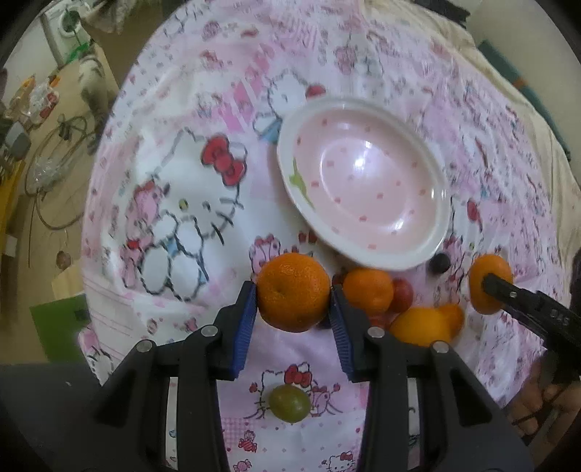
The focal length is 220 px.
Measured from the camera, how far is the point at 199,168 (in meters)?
0.161

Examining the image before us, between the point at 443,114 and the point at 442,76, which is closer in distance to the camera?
the point at 443,114

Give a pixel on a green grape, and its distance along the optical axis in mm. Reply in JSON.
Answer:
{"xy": [289, 402], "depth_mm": 126}

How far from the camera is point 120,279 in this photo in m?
0.133

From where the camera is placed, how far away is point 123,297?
129 mm

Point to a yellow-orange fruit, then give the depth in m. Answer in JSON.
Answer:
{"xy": [422, 325], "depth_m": 0.147}

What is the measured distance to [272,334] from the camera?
6.12 inches

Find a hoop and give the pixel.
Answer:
(55,162)

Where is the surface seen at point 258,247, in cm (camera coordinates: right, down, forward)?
(-2.5, 1.1, 16.7)

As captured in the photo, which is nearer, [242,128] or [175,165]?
[175,165]

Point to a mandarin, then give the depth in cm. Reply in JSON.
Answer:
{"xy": [293, 290], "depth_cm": 10.8}

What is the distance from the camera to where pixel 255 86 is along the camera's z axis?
0.663 ft

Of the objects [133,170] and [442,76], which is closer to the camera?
[133,170]

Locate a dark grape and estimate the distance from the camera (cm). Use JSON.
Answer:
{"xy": [438, 262], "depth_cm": 20.1}

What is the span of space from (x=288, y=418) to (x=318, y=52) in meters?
0.443

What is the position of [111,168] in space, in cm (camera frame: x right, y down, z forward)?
(-20.4, -7.3, 18.4)

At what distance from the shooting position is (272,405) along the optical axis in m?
0.128

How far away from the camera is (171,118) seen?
0.170 m

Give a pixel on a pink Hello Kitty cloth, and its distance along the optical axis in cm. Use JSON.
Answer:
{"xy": [181, 203], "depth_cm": 15.5}

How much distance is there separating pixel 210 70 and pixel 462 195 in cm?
35.1

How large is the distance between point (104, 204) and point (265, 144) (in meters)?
0.175

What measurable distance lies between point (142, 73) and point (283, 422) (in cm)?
42.0

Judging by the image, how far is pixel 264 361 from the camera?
14.8 cm
